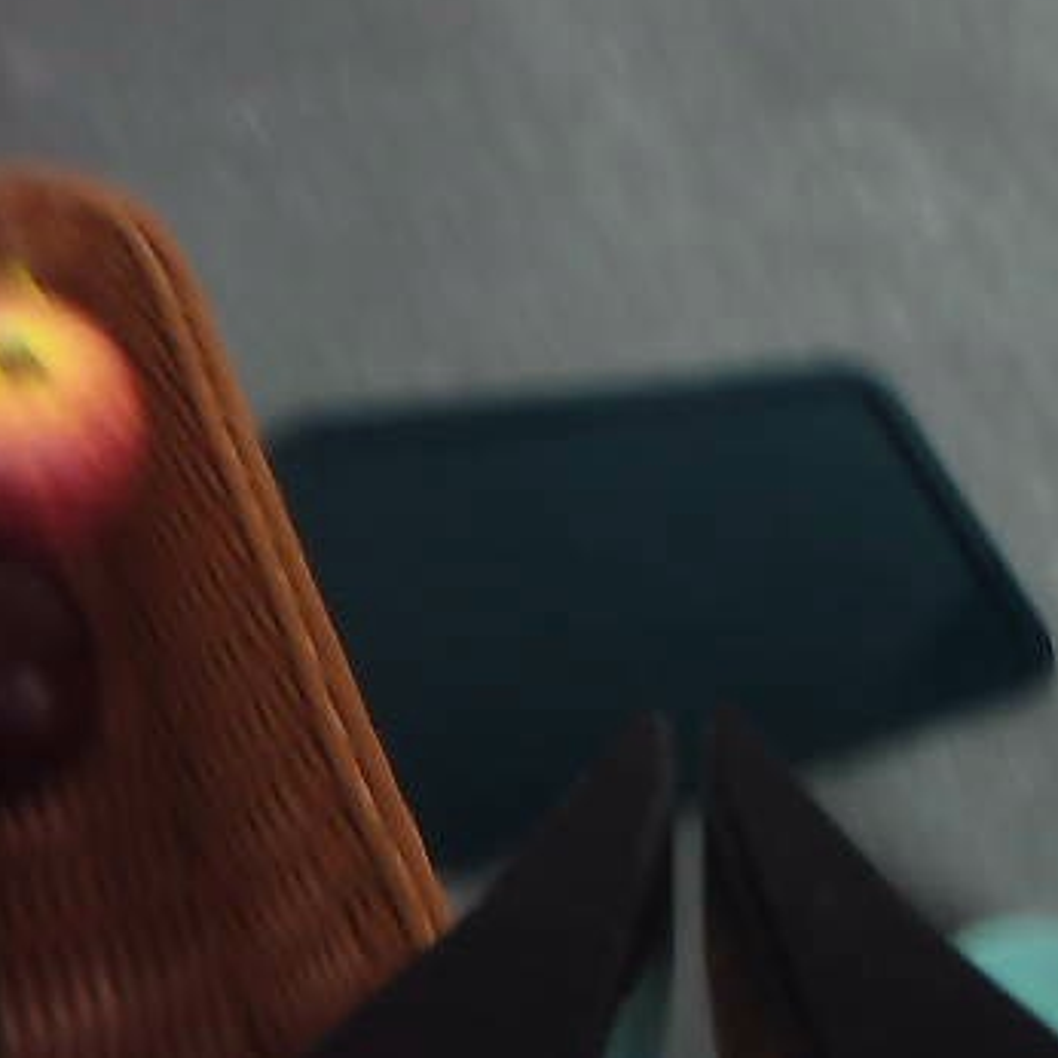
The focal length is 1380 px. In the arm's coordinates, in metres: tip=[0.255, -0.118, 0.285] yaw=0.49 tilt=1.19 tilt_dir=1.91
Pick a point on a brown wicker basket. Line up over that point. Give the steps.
Brown wicker basket: at (221, 882)
Where the gripper would land: below the picture
Error right in the picture ≈ -0.032 m
Error up in the picture ≈ 0.099 m
Picture right, in the arm's axes = (cos(yaw), sin(yaw)) = (cos(0.49), sin(0.49)) = (0.882, 0.471)
Picture up, in the arm's axes = (-sin(yaw), cos(yaw)) = (-0.471, 0.882)
Move = error right × picture right + error up × picture up = -0.032 × (0.882, 0.471) + 0.099 × (-0.471, 0.882) = (-0.075, 0.072) m
New position = tip + move = (0.255, -0.118) + (-0.075, 0.072) = (0.180, -0.046) m
Distance to move = √((-0.075)² + 0.072²) = 0.104 m
Lined up before the move (within 0.02 m)? 0.104 ≥ 0.02, so no
